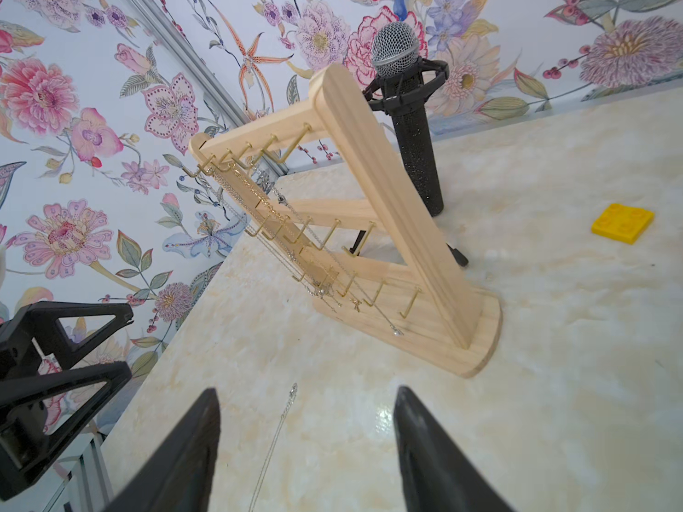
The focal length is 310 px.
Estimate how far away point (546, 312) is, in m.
0.289
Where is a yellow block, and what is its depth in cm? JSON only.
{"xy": [624, 222], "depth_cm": 28.4}
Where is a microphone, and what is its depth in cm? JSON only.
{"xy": [400, 68], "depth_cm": 32.8}
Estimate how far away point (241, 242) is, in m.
0.789
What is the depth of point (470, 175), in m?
0.449
